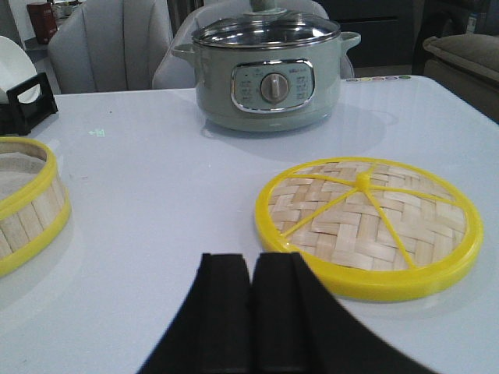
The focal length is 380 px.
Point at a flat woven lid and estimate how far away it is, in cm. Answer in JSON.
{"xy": [366, 226], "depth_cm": 34.7}
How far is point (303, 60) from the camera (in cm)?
54.4
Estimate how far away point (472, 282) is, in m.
0.327
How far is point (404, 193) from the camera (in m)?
0.383
